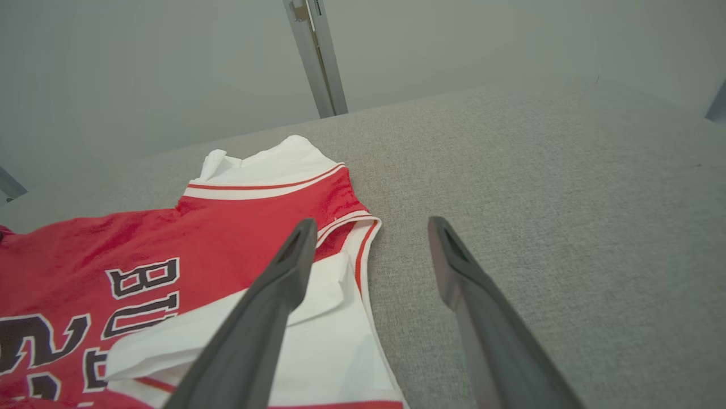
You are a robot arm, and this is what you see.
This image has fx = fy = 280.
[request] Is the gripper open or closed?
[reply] It is open.
[request] Figure out whether pixel (304, 333) or pixel (95, 122) is nearer the camera.
[reply] pixel (304, 333)
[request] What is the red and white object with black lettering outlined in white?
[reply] It is a sports jersey.
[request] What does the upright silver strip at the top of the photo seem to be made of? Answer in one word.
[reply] Metal
[request] Which would the camera see as farther away: the metal post at (315, 57) or pixel (463, 229)?
[reply] metal post at (315, 57)
